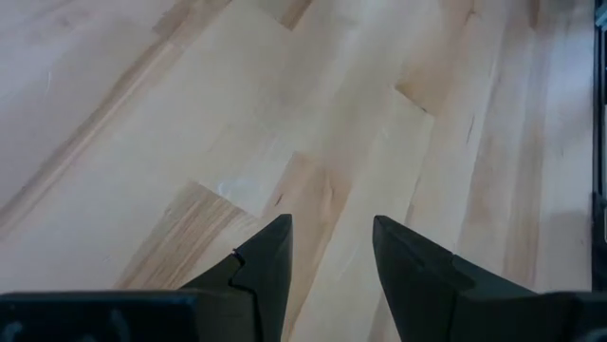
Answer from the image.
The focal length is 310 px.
From the viewpoint of this photo, the spot at pixel column 493, row 116 is 273 mm away.
From the viewpoint of this photo, the spot at pixel column 180, row 65 is 175 mm away.
From the viewpoint of this photo, the spot at pixel column 78, row 259 is 132 mm away.
From the viewpoint of this photo, the spot at pixel column 265, row 150 is 180 mm away.
